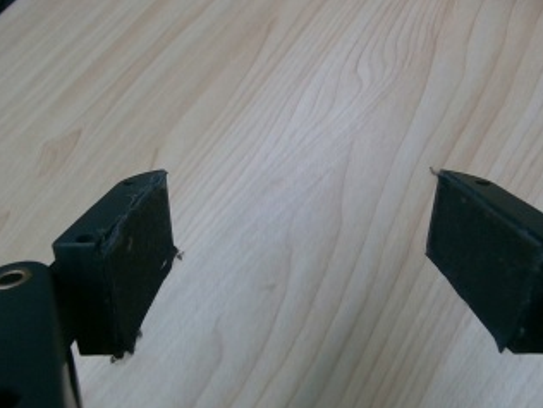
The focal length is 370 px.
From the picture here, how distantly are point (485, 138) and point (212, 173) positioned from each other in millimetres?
140

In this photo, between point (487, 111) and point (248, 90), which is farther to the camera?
point (248, 90)

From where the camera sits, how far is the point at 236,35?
24.7 cm

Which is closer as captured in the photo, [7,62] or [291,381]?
[291,381]

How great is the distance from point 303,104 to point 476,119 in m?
0.090

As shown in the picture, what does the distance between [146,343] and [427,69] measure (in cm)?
20.1

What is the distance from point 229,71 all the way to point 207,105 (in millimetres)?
28

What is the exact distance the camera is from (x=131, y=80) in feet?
0.834

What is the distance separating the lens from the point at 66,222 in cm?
21.8

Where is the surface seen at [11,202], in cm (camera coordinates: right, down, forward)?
(-16.4, -0.1, 23.5)

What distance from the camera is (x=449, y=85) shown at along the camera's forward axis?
194 mm

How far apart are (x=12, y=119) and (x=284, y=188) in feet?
0.699

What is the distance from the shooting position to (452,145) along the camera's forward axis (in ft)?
0.591

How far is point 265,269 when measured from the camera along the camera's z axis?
178 mm

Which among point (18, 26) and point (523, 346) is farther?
point (18, 26)

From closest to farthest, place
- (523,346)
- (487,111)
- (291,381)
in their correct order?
(523,346) < (291,381) < (487,111)

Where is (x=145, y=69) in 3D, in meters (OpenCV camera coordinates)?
(-0.086, -0.092, 0.255)

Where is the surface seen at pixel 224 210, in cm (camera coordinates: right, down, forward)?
(-2.5, 0.4, 19.6)

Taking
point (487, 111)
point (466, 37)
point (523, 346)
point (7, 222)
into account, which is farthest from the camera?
point (7, 222)

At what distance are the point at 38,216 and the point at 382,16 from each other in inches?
9.46

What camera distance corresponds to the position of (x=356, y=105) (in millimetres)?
202

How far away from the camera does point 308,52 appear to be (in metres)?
0.226

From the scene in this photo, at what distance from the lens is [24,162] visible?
0.810 feet
